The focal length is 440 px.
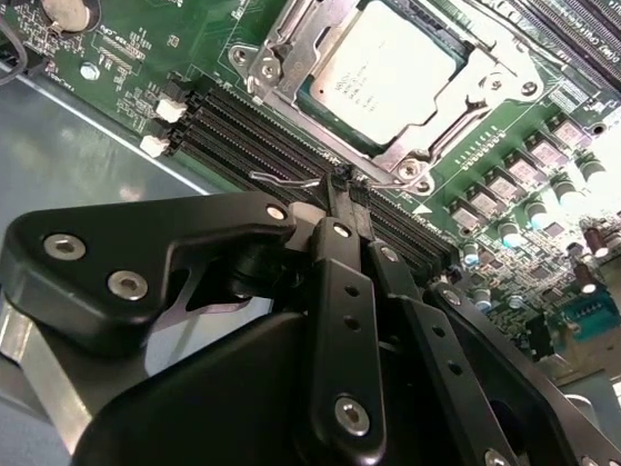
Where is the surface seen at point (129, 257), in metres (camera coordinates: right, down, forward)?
(-0.032, 0.004, 0.077)

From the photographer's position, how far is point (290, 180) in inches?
7.95

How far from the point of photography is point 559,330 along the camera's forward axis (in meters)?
0.221

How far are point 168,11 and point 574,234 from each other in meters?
0.194

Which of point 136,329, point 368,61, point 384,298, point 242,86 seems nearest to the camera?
point 136,329

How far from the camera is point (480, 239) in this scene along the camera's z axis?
20.7 centimetres

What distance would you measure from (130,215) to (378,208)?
0.134 m

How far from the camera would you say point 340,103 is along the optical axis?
168mm

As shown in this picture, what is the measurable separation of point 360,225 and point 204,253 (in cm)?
5.8

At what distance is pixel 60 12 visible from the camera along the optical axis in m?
0.167

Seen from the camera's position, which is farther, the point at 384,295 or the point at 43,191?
the point at 43,191

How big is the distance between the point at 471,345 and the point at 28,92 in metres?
0.200

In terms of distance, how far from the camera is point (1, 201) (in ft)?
0.514

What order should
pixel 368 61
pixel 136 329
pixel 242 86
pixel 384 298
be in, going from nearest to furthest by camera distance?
1. pixel 136 329
2. pixel 384 298
3. pixel 368 61
4. pixel 242 86

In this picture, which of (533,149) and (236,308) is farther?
(533,149)

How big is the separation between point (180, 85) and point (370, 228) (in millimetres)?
92

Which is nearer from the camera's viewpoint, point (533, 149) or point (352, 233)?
point (352, 233)

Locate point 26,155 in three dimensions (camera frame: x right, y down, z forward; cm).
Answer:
(-11.2, -3.1, 16.9)

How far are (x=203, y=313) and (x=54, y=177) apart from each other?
109 mm

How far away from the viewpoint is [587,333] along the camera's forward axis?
0.216 meters

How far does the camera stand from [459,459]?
6.6 cm

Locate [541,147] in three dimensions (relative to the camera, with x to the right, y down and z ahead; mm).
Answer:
(88, -32, 166)

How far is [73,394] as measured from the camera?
2.50 inches
